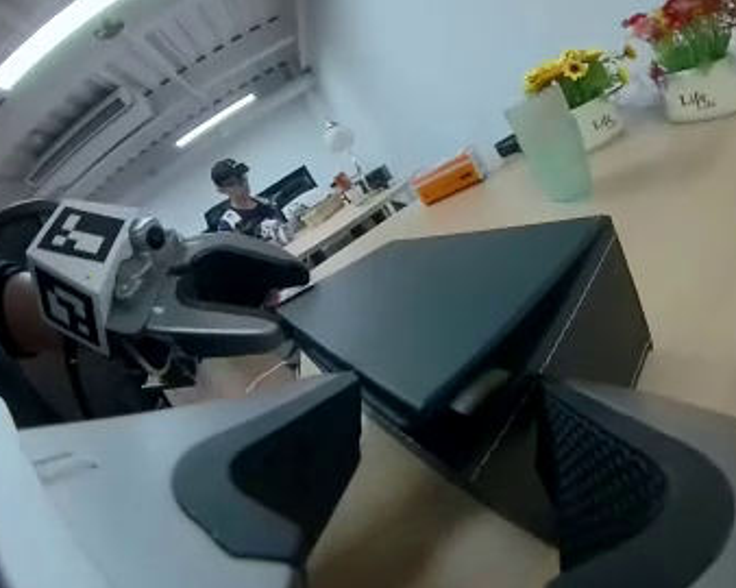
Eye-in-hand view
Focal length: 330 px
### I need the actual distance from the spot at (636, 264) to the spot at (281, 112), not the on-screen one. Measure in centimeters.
I get 556.1 cm.

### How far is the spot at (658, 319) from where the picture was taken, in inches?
6.3 in.

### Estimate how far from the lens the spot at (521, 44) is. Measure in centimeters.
Looks like 85.2 cm.

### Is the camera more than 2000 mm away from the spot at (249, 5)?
yep

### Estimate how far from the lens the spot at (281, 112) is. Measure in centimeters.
473.4 cm, roughly.

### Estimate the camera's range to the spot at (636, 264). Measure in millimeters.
The camera is 201 mm from the spot at (636, 264).

